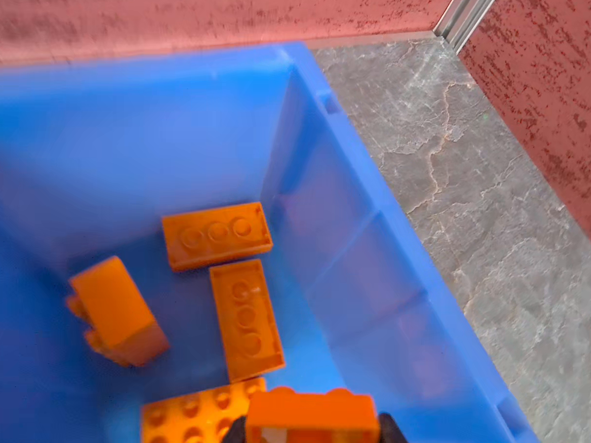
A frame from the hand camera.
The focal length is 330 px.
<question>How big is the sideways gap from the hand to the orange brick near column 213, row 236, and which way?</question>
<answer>Left 0.061 m</answer>
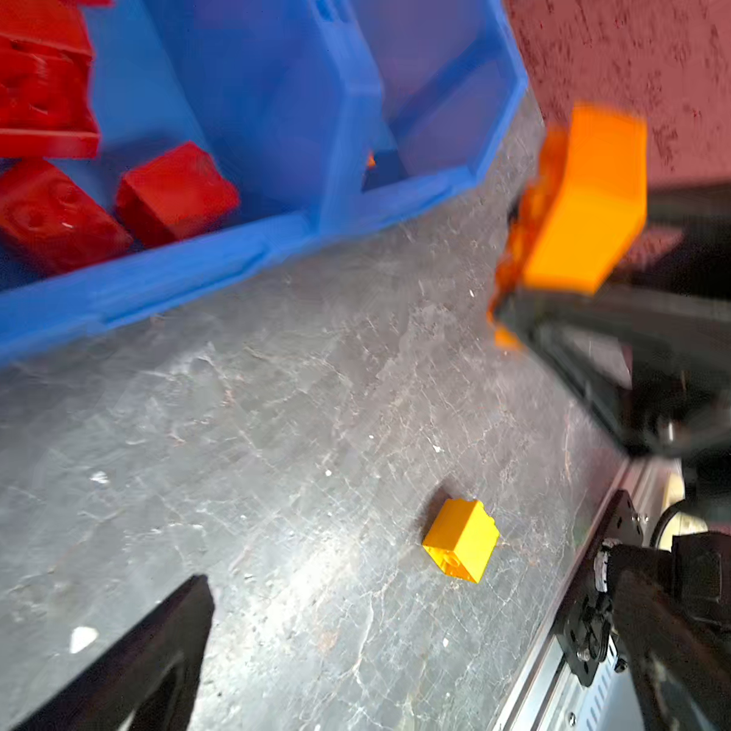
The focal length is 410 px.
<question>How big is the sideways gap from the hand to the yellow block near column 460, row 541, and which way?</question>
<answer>Right 0.034 m</answer>
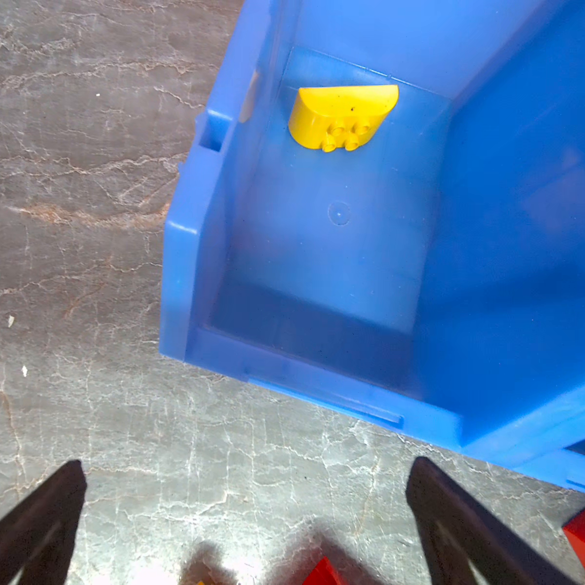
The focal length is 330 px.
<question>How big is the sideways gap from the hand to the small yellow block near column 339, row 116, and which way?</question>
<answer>Right 0.059 m</answer>
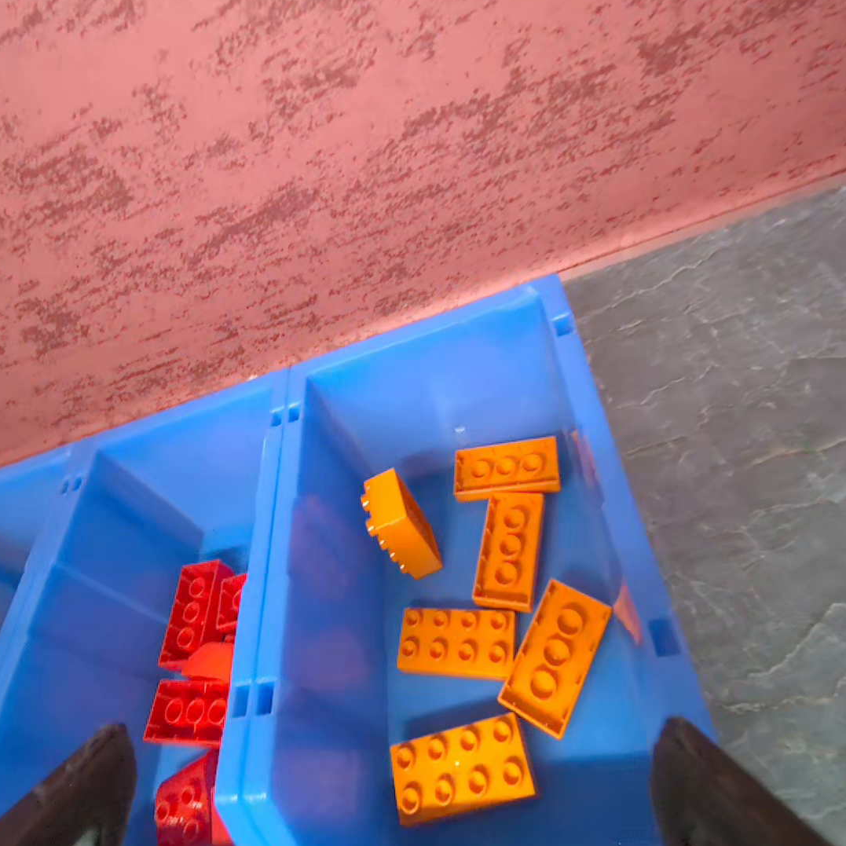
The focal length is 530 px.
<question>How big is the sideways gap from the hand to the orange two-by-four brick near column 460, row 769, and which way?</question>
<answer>Right 0.037 m</answer>
